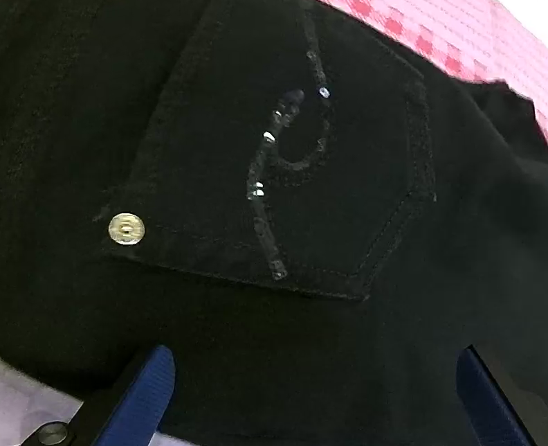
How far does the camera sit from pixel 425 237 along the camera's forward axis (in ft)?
0.61

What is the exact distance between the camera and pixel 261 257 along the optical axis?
0.505ft

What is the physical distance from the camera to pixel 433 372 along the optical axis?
6.74 inches

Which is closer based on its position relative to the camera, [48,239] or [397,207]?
[48,239]

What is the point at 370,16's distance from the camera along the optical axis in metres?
0.26

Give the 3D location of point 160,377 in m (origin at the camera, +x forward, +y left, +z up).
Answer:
(0.106, 0.031, -0.041)

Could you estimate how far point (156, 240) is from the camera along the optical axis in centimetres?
13.6

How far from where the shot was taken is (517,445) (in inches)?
2.64

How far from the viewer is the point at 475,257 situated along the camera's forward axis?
0.648 ft

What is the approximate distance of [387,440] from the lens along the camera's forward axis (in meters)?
0.15

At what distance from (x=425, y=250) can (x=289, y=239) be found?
0.225 ft

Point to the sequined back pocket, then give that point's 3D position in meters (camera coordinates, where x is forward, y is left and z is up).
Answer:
(291, 157), at (0.162, -0.007, 0.025)

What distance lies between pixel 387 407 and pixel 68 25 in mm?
189

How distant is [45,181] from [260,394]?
10.1cm

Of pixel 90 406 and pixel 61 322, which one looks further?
pixel 61 322

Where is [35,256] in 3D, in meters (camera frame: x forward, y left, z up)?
(0.116, 0.074, -0.010)

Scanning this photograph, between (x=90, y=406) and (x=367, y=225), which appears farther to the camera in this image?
(x=367, y=225)

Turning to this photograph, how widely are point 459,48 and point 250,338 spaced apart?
275 mm
